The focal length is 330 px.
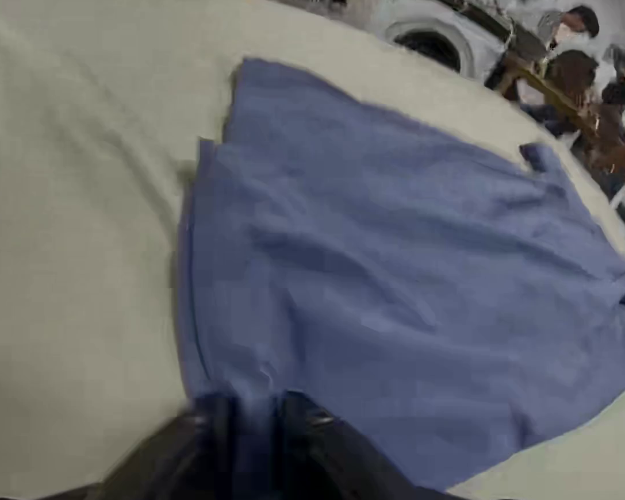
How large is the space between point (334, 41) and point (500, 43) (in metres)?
1.146

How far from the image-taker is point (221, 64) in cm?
24.6

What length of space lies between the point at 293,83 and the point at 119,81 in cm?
13.4

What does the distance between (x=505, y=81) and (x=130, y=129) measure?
162.0cm

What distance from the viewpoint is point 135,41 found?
0.802 feet

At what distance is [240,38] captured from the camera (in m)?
0.314

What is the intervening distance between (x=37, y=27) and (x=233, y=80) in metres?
0.288

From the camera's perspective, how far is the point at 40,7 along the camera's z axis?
0.959 ft

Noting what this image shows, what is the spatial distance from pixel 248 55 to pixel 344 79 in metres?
0.100

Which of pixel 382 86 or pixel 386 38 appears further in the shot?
pixel 386 38

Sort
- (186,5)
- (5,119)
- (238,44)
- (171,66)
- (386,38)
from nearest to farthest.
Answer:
1. (5,119)
2. (171,66)
3. (238,44)
4. (186,5)
5. (386,38)

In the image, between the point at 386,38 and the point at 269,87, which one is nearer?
the point at 269,87

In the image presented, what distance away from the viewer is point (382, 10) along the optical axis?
100.8 centimetres

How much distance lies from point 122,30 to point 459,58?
1.354m

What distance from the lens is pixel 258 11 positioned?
1.497 feet

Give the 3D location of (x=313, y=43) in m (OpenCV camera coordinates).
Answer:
(0.012, -0.273, 0.381)

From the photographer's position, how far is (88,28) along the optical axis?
9.79 inches

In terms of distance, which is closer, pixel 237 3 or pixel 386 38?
pixel 237 3

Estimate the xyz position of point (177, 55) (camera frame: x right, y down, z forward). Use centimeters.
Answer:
(-11.2, -17.5, 23.9)

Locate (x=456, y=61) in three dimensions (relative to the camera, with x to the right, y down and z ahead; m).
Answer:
(0.646, -0.786, 1.179)

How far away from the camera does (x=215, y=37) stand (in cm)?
29.8

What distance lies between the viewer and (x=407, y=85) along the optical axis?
374mm

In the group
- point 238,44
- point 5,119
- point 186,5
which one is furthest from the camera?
point 186,5
